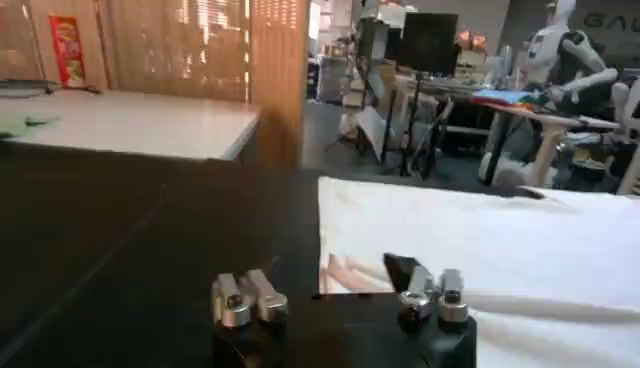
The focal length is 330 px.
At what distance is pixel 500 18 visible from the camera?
6.525 meters

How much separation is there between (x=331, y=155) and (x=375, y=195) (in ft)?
9.492

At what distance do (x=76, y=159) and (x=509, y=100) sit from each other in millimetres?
1905

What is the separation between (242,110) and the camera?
985mm

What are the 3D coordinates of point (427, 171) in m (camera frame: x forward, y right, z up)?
(2.329, 0.775, 0.091)

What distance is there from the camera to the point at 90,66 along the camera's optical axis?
114.6 centimetres

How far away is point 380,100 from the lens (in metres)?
3.919

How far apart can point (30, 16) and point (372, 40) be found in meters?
2.360

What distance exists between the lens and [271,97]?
1.043 meters

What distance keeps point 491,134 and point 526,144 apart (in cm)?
95.0

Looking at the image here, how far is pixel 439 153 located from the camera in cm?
382.7

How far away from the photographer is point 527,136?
289.2 cm

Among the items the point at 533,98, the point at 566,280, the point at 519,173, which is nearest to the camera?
the point at 566,280

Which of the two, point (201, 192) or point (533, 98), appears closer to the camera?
point (201, 192)

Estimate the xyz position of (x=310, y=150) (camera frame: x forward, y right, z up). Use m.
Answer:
(3.479, -0.074, 0.356)

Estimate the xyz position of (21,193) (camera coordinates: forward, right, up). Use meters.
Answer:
(0.395, -0.356, -0.011)

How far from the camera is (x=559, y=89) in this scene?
7.926 ft

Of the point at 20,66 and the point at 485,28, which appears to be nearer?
the point at 20,66

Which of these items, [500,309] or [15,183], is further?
[15,183]

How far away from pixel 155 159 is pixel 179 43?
2.502ft

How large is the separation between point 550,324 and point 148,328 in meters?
0.302

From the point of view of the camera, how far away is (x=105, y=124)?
2.283 ft

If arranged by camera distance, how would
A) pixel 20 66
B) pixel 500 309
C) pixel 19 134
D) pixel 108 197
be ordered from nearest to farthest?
1. pixel 500 309
2. pixel 108 197
3. pixel 19 134
4. pixel 20 66
